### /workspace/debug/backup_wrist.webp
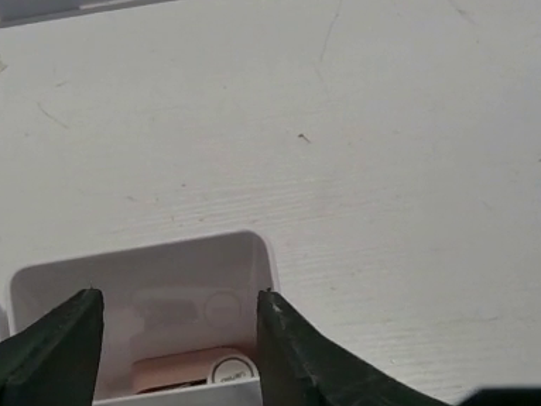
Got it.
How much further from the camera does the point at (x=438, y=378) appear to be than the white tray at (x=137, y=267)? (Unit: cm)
10.1
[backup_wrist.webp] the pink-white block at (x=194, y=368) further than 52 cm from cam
nope
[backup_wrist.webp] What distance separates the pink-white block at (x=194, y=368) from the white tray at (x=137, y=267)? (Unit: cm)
9.5
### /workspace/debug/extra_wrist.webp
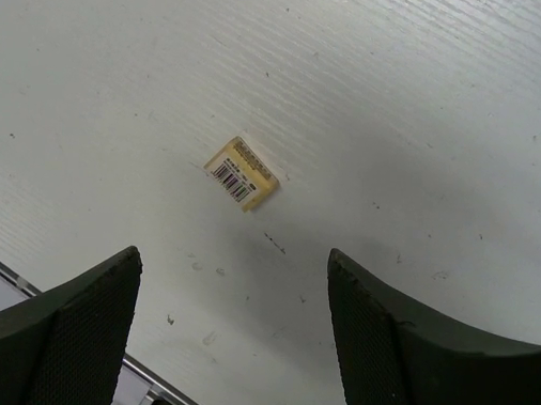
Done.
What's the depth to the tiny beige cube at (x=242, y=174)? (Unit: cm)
20.9
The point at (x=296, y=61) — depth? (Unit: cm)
19.7
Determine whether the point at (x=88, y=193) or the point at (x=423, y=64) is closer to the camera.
point at (x=423, y=64)
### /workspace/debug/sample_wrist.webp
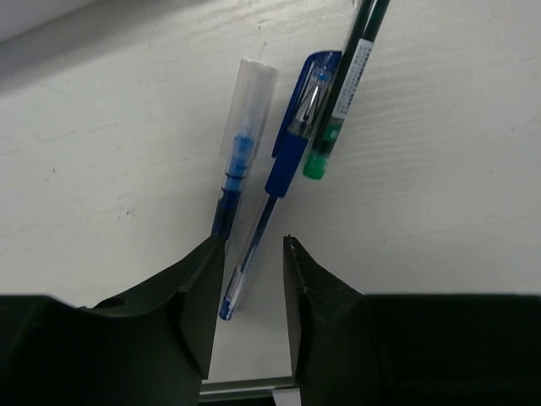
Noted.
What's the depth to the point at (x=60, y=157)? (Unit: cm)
16.2
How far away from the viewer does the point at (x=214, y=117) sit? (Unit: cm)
14.7
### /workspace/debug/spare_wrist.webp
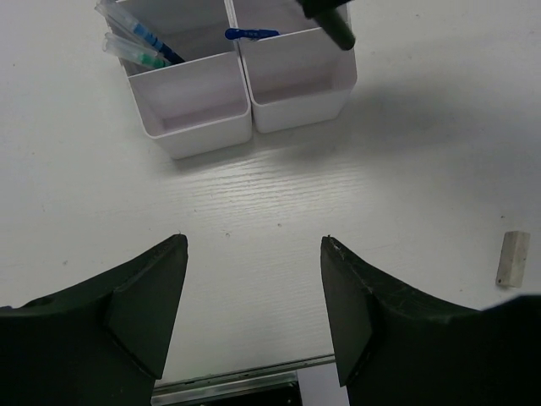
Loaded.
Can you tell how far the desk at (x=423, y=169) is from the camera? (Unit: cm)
34.8
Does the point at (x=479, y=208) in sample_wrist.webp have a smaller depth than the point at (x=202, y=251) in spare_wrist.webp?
yep
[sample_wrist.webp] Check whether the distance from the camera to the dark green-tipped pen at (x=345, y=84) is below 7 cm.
nope
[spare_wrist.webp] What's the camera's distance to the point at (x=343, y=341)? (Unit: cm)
10.6
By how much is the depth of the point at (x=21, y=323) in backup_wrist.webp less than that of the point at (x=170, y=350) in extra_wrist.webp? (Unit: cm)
9.0
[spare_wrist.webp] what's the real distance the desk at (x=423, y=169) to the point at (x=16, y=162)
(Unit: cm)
43.8
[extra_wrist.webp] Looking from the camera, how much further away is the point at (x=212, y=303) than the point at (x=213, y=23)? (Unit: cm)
5.6
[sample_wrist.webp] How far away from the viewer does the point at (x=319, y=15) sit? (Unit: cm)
12.7
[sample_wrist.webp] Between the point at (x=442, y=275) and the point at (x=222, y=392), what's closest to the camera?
point at (x=442, y=275)
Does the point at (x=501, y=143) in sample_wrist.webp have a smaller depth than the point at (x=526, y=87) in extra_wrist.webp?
yep
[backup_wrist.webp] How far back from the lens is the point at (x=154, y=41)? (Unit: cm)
45.3
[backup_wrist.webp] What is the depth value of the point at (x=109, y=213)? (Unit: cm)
36.1
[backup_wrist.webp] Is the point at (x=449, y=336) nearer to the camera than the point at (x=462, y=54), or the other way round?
point at (x=449, y=336)
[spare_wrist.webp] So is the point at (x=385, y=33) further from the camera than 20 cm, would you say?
yep
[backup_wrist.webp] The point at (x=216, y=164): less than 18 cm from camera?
nope
